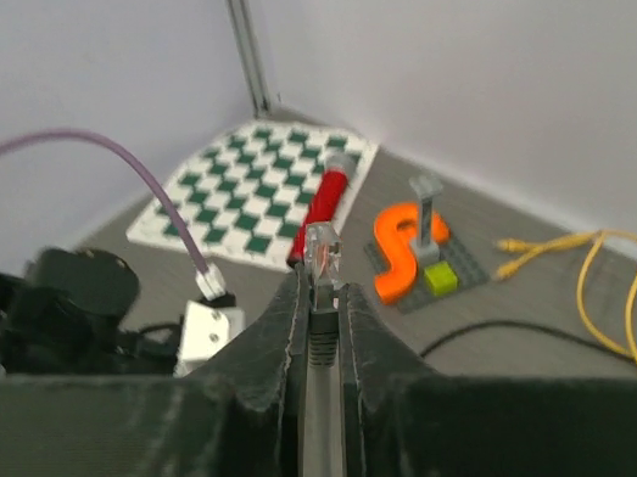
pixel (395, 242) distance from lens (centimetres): 71.5
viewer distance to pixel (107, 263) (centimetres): 37.8
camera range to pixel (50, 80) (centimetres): 77.1
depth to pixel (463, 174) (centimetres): 82.0
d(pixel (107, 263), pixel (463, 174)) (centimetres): 59.3
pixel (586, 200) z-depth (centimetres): 69.6
